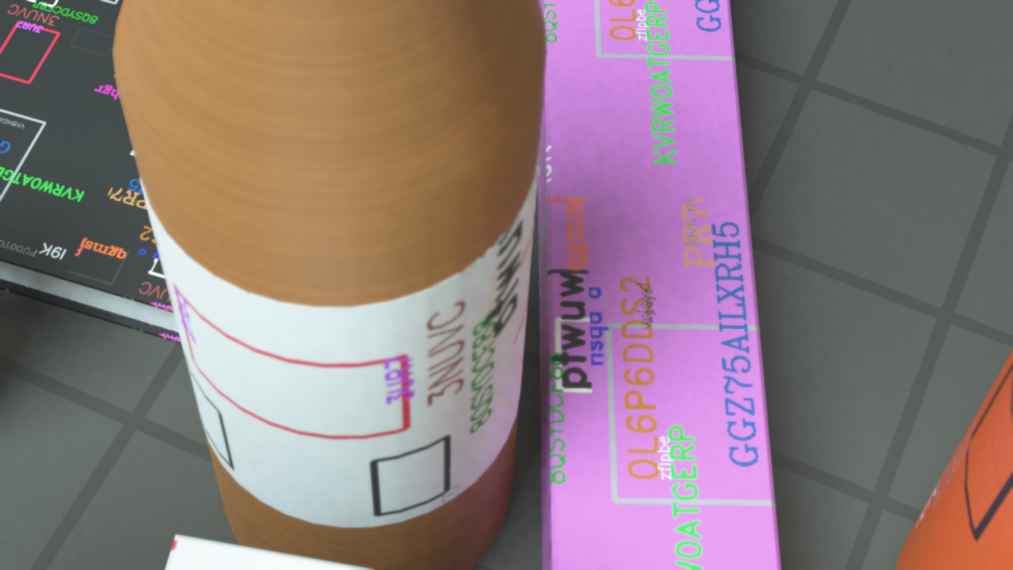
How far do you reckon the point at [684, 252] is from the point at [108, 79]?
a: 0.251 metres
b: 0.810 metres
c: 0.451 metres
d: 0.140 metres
d
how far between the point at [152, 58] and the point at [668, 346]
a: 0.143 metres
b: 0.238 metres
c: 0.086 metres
a
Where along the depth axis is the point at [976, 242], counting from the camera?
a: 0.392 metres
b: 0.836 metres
a
